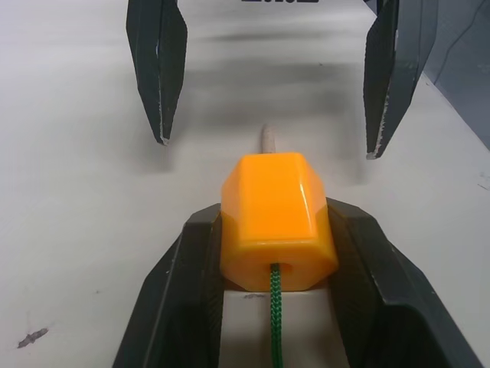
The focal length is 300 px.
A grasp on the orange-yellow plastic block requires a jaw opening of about 28 millimetres.
